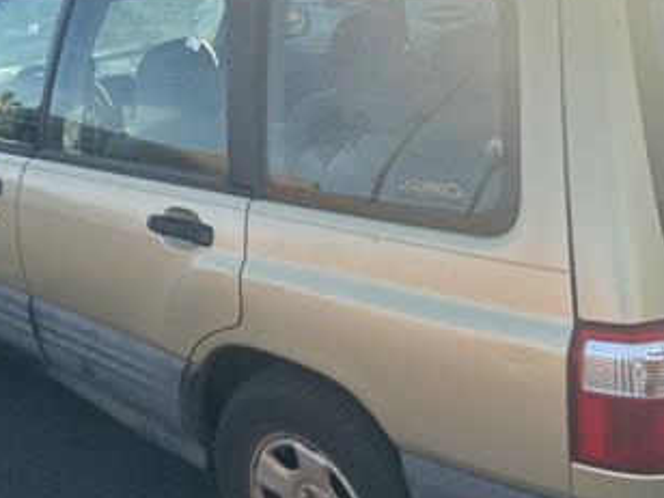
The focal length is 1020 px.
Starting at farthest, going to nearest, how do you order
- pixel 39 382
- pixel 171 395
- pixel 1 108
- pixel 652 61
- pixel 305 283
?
pixel 39 382 → pixel 1 108 → pixel 171 395 → pixel 305 283 → pixel 652 61

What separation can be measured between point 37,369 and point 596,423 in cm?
221

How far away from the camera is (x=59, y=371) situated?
3.38 meters

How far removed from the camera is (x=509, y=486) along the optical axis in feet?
6.74

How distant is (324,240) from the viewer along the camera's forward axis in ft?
7.45

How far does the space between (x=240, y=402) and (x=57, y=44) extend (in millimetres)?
1299

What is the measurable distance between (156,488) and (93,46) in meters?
1.46

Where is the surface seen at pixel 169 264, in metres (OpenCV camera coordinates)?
(-0.42, 0.04, 2.66)

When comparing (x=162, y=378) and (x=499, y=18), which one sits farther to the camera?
(x=162, y=378)

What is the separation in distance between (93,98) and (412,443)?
1.50m

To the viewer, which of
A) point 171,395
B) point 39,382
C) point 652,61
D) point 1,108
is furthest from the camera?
point 39,382

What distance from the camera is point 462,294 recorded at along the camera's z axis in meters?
2.02

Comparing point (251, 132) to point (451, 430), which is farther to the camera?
point (251, 132)

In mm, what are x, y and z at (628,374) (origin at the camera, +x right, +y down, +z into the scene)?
(538, 227, 1849)

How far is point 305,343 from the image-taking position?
7.62 ft

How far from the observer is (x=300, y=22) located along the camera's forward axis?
2.44 meters

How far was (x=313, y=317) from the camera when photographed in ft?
7.48

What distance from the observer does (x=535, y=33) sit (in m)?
1.93

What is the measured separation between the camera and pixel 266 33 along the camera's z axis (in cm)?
246

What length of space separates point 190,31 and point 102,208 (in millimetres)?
547

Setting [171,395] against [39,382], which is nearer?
[171,395]

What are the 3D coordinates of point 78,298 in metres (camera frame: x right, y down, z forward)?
(-0.76, 0.15, 3.07)

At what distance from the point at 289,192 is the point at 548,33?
0.75 meters
